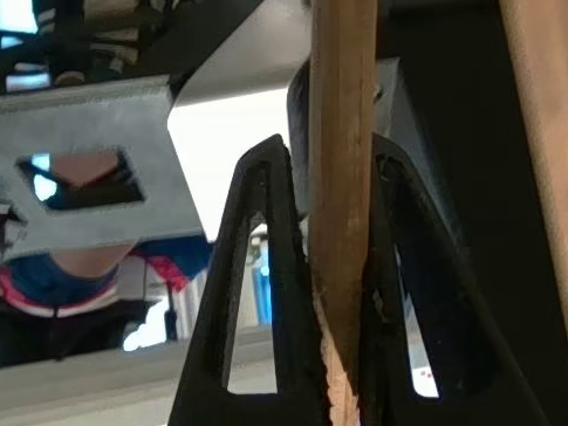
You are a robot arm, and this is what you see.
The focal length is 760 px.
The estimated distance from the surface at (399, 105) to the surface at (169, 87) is 9.3 cm.
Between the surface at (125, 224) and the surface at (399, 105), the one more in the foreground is the surface at (399, 105).
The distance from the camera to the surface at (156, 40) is 32.0 cm.
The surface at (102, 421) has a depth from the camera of 97.0 cm.
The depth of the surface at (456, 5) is 30.1 cm.
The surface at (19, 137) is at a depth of 33.0 cm.
